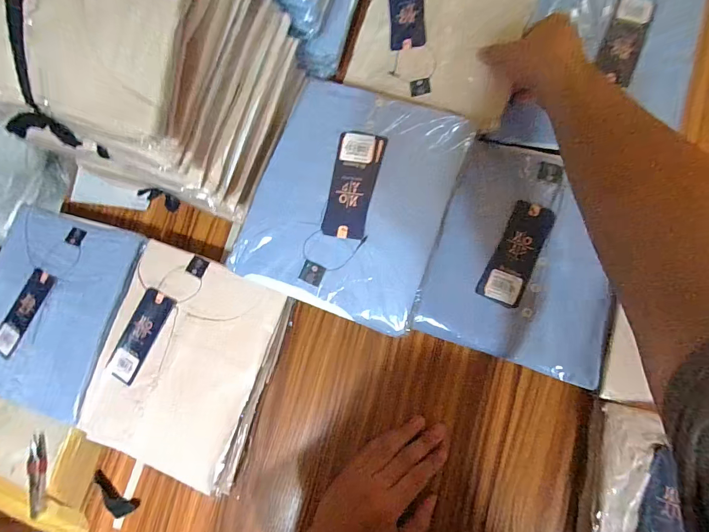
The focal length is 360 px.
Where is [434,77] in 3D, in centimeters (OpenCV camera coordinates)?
(10.1, -23.7, 45.3)

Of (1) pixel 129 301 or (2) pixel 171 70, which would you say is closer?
(2) pixel 171 70

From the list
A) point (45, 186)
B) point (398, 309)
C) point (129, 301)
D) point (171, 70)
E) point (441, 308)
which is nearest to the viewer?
point (171, 70)

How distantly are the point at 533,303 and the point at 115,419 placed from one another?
1.722 ft

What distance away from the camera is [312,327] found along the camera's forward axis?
1.530 feet

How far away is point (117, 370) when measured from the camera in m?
0.45

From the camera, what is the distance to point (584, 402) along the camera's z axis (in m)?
0.39

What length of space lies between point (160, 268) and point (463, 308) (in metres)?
0.39

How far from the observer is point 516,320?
40.9 cm

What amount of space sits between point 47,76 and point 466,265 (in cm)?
41.8

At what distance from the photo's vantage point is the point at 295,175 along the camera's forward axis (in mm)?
399

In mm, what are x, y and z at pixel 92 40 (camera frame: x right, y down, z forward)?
(-191, -164, 262)

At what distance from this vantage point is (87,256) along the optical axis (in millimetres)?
489

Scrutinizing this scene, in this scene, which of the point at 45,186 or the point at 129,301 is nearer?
the point at 129,301

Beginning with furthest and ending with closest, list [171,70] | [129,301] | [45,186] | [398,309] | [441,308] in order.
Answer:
[45,186] → [129,301] → [441,308] → [398,309] → [171,70]

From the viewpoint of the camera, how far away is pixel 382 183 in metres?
0.39

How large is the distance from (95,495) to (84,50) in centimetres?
52.9

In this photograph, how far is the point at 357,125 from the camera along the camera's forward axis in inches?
15.72

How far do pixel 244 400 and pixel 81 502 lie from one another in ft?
0.94

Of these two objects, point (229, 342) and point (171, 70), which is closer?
point (171, 70)

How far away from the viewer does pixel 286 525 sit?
43.2 centimetres

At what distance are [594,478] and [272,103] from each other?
53.3cm

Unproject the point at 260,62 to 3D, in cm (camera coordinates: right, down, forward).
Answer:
(-9.7, -21.0, 37.1)
